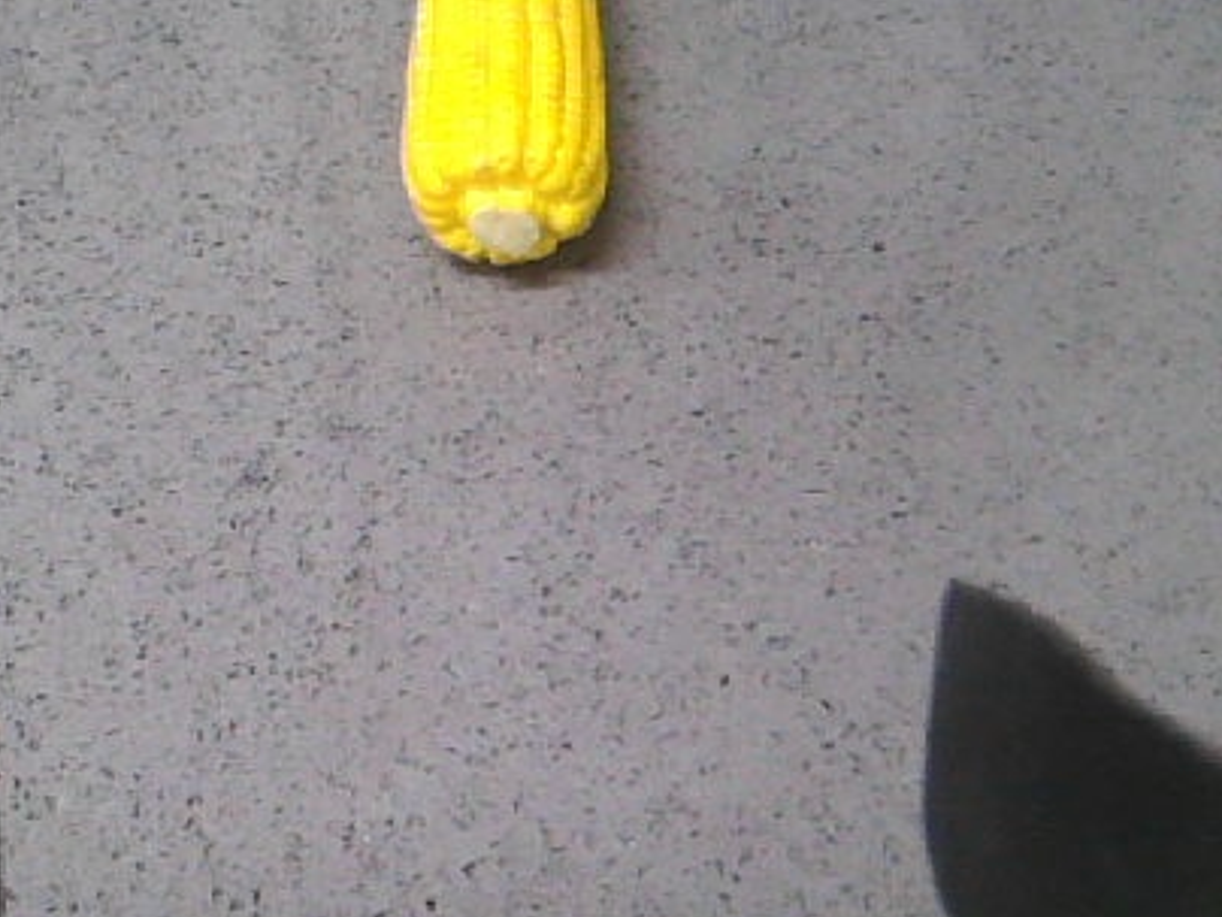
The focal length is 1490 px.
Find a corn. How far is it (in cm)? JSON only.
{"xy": [506, 170], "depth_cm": 34.8}
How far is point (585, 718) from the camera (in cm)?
29.9
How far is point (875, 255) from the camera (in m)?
0.377
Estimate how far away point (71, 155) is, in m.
0.410
